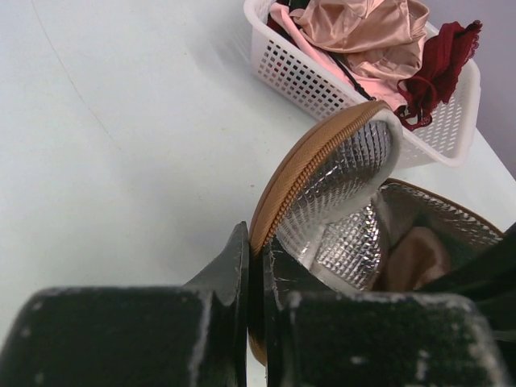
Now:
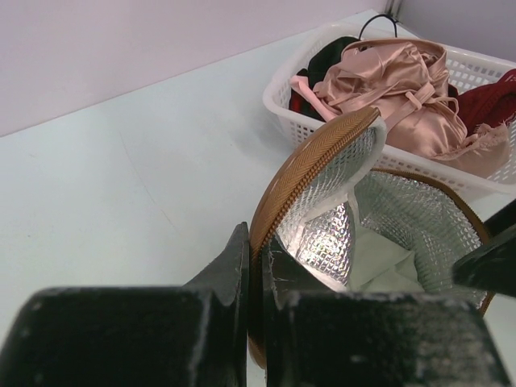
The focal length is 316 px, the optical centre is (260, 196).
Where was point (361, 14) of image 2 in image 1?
out of view
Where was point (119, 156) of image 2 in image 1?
[28, 29]
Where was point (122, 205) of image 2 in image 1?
[37, 97]
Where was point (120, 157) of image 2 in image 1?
[30, 31]
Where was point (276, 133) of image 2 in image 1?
[237, 54]
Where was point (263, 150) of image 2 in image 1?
[222, 70]
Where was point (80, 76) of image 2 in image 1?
out of view
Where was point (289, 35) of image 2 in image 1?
out of view
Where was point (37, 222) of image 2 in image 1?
out of view
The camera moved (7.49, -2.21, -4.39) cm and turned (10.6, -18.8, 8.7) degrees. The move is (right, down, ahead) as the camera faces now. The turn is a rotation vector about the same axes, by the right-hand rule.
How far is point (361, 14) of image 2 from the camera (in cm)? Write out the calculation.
Same point in image 1: out of view, so can't triangulate
Depth by eye ~ 77.5 cm
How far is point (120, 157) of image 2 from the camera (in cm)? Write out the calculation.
Same point in image 1: (30, 31)
Lens distortion: small
With the camera's turn undone = (30, 31) rotated by (-10.6, 18.8, -8.7) degrees = (157, 140)
Shift in x = 157 - 120 = 37 px
Pixels from centre = 157 - 260 = -103 px
Depth = (focal length * move right - pixels from centre * move ahead) / shift = (316 * 7.49 - (-103) * (-4.39)) / 37 = (2366.84 - 452.17) / 37 = 1914.67 / 37 = 51.7 cm
